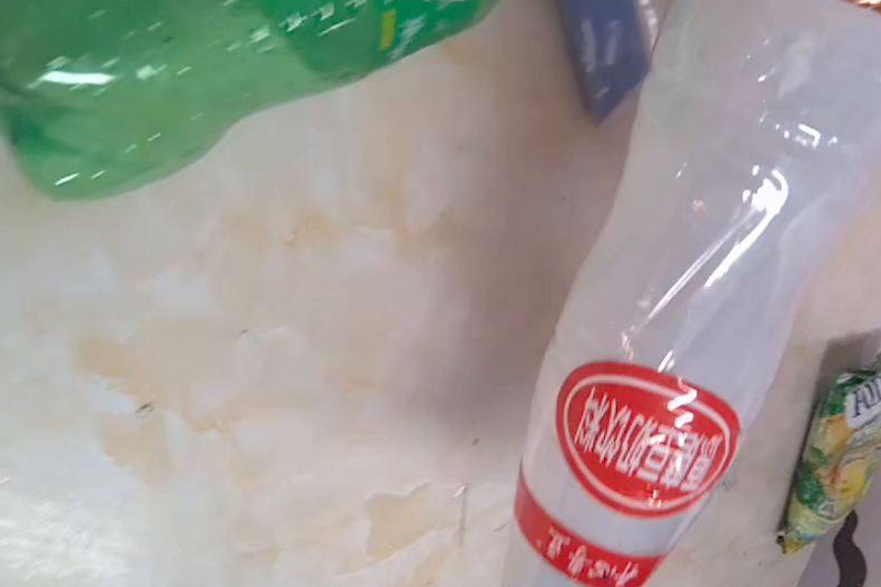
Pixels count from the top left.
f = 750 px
If the green snack packet seen at (850, 423) is tapped gently on its right side as the camera sees it, so it shifts a bit, are the red label seen at (650, 431) and the green snack packet seen at (850, 423) closer together or further apart afterwards?
Answer: closer together
If the green snack packet seen at (850, 423) were nudged slightly to the right from the camera's view, would the green snack packet seen at (850, 423) and the red label seen at (650, 431) end up closer together or further apart?
Answer: further apart
By the rule that equal-sized things look smaller with distance, which of two equal-sized objects at these positions would seem smallest, the red label seen at (650, 431) or the green snack packet seen at (850, 423)?
Answer: the green snack packet
